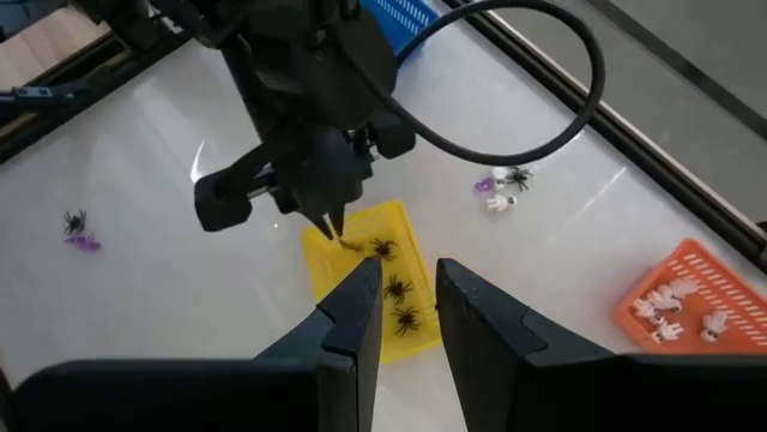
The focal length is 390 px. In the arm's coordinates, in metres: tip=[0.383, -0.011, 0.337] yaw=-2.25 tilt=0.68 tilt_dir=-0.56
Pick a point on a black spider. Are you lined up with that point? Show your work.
Black spider: pixel (398, 288)
Where the gripper would land, going straight down: (419, 326)
Error right in the picture ≈ -0.022 m
Error up in the picture ≈ 0.041 m
Picture right, in the arm's axes = (cos(yaw), sin(yaw)) = (cos(-2.25), sin(-2.25)) = (-0.628, -0.778)
Picture up, in the arm's axes = (-sin(yaw), cos(yaw)) = (0.778, -0.628)
Move = error right * picture right + error up * picture up = -0.022 * (-0.628, -0.778) + 0.041 * (0.778, -0.628) = (0.046, -0.009) m
Target = tip + move = (0.383, -0.011) + (0.046, -0.009) = (0.429, -0.020) m
Length of the move = sqrt(0.046^2 + (-0.009)^2) = 0.047 m
Lined up (within 0.02 m)? 0.047 >= 0.02, so no
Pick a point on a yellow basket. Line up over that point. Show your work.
Yellow basket: pixel (379, 222)
Where the gripper would land, going straight down: (419, 326)
Error right in the picture ≈ -0.042 m
Error up in the picture ≈ 0.110 m
Picture right, in the arm's axes = (cos(yaw), sin(yaw)) = (cos(-2.25), sin(-2.25)) = (-0.628, -0.778)
Picture up, in the arm's axes = (-sin(yaw), cos(yaw)) = (0.778, -0.628)
Move = error right * picture right + error up * picture up = -0.042 * (-0.628, -0.778) + 0.110 * (0.778, -0.628) = (0.112, -0.036) m
Target = tip + move = (0.383, -0.011) + (0.112, -0.036) = (0.495, -0.047) m
Length of the move = sqrt(0.112^2 + (-0.036)^2) = 0.118 m
Lined up before the move (within 0.02 m)? 0.118 >= 0.02, so no
